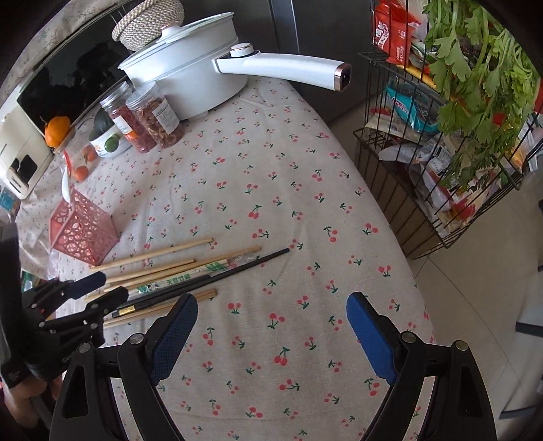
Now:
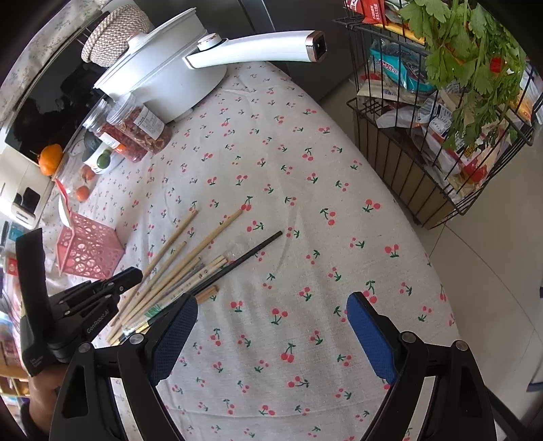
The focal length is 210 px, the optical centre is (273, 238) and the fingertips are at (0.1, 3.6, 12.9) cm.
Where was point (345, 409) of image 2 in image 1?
[332, 413]
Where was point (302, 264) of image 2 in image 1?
[303, 274]
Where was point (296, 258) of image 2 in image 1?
[297, 268]
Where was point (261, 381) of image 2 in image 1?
[251, 383]
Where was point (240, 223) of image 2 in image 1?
[246, 229]
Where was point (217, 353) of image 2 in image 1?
[208, 352]
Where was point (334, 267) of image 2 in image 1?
[332, 280]
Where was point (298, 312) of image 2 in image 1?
[295, 318]
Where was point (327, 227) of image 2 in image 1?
[329, 243]
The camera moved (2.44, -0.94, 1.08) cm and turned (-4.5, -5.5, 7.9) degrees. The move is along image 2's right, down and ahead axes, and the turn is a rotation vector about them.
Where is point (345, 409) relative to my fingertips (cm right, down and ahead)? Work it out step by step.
In image 1: (332, 413)
Lens distortion: too large to triangulate
Depth ≈ 12.5 cm
Right of the camera ≈ 6.1 cm
Down from the camera ≈ 14.4 cm
From the fingertips = (right, down, depth) - fingertips = (6.1, 14.4, 12.5) - (0.1, 3.6, 12.9) = (6.0, 10.8, -0.4) cm
Would the fingertips close on that exact spot? no
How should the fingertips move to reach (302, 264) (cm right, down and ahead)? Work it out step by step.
In image 1: (303, 274)
Lens distortion: small
With the camera's turn undone = (303, 274) rotated by (4.5, 5.5, -7.9) degrees = (327, 252)
Disparity in x = 327 - 302 = 25 px
Pixels from centre = 327 - 273 = 54 px
Depth = (focal length * move right - pixels from centre * move ahead) / disparity = (210 * 2.44 - 54 * 1.08) / 25 = (512.4 - 58.32) / 25 = 454.08 / 25 = 18.2 cm
Right of the camera = (x - centre x) * depth / focal length = (302 - 273) * 18.2 / 210 = 2.5 cm
Down from the camera = (y - centre y) * depth / focal length = (264 - 238) * 18.2 / 210 = 2.3 cm
From the fingertips = (right, down, depth) - fingertips = (2.5, 2.3, 18.2) - (0.1, 3.6, 12.9) = (2.4, -1.3, 5.3) cm
Would the fingertips close on that exact spot? no
